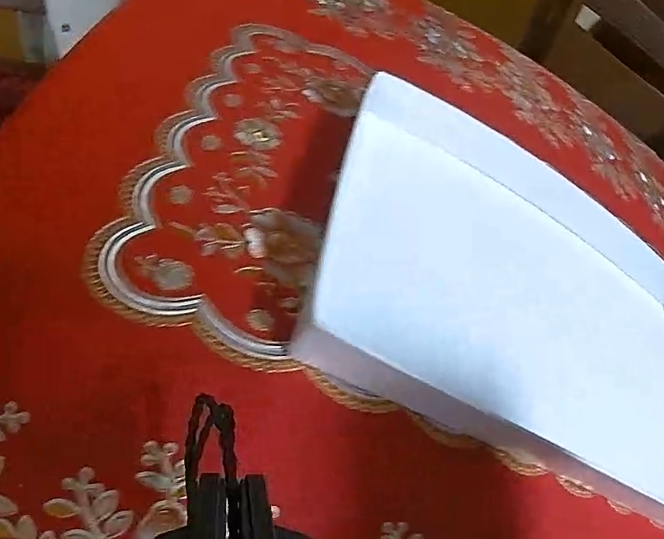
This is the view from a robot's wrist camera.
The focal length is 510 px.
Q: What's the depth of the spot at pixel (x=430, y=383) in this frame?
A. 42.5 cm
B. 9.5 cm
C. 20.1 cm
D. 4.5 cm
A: C. 20.1 cm
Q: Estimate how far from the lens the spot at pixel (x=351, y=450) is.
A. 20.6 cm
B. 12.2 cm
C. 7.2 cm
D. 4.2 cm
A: A. 20.6 cm
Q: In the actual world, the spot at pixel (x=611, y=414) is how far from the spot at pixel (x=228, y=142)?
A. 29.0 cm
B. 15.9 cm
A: A. 29.0 cm
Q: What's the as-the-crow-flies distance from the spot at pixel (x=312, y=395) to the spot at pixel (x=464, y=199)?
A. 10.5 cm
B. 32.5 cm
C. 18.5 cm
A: C. 18.5 cm
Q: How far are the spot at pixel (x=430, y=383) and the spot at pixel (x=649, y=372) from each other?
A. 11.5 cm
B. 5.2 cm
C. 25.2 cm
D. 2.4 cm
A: C. 25.2 cm
